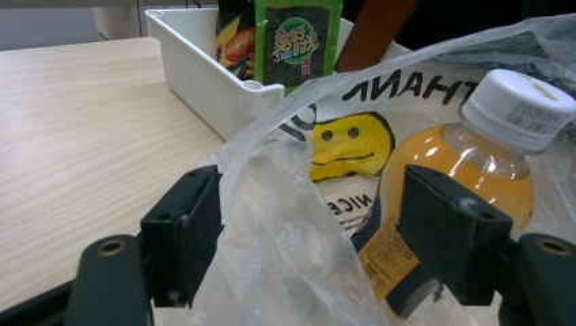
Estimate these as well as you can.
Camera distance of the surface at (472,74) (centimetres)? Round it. The camera sees the surface at (472,74) at a depth of 24cm.
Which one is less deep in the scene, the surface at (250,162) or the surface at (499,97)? When the surface at (250,162) and the surface at (499,97) are compared by distance to the camera, the closer is the surface at (499,97).
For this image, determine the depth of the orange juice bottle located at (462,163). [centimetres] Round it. The distance from the camera to the orange juice bottle located at (462,163) is 11cm.
